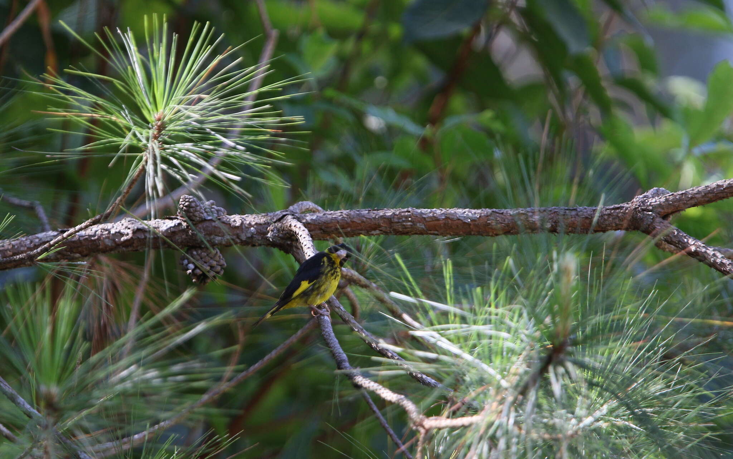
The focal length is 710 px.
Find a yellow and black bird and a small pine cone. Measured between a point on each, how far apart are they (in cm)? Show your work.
Yellow and black bird: pixel (313, 280), depth ≈ 71.5 cm
Small pine cone: pixel (203, 264), depth ≈ 67.3 cm
Gap in the image plane ≈ 10.3 cm
Depth gap = 71.5 − 67.3 = 4.2 cm
Total distance = √(gap in the image plane² + depth gap²) = √(10.3² + 4.2²) = 11.1 cm
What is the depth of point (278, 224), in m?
0.67
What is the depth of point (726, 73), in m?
0.97
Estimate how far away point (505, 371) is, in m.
0.51
